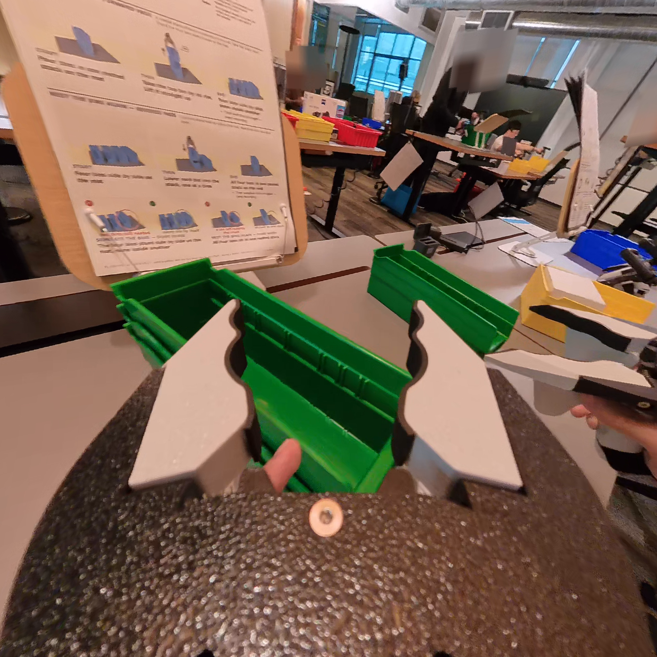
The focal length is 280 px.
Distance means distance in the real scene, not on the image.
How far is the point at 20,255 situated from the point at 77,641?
2.870 feet

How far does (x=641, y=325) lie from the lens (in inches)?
10.08

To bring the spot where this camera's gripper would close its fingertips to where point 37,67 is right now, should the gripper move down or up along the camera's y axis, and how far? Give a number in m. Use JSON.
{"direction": "up", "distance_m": 0.245}

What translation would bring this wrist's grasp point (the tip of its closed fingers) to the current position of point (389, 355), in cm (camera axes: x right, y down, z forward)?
(11.0, 6.3, 34.4)

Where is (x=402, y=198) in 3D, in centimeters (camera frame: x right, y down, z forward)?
(92.9, -161.7, 344.2)

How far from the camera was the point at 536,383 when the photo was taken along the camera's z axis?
238 millimetres

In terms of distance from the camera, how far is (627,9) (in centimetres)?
389.2

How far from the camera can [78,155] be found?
11.99 inches

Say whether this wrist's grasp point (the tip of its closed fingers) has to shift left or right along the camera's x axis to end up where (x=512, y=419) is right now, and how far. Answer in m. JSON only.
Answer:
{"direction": "right", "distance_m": 0.049}

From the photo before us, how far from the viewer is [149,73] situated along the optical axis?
0.327m

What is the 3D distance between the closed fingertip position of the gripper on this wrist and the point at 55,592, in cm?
13.0

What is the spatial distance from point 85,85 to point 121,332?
11.66 inches

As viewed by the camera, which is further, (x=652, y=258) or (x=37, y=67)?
(x=652, y=258)

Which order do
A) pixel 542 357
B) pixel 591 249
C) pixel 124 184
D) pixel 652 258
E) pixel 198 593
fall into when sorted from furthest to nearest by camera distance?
1. pixel 591 249
2. pixel 652 258
3. pixel 124 184
4. pixel 542 357
5. pixel 198 593

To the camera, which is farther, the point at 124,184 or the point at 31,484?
the point at 124,184

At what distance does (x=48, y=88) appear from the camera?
0.923ft

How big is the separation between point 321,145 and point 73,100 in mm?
1732

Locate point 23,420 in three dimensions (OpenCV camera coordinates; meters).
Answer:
(-0.331, 0.099, 0.299)

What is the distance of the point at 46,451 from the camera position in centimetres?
28.2

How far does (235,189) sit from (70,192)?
190 millimetres

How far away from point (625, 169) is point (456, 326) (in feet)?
6.802

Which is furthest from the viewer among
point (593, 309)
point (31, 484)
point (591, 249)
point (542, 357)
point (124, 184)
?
point (591, 249)

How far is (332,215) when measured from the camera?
261.8 centimetres

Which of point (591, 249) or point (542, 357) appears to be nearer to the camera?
point (542, 357)

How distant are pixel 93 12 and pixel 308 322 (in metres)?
0.404

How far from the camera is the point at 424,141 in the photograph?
3.137 m

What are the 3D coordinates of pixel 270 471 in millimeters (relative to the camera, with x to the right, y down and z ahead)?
(-36, 88, 170)
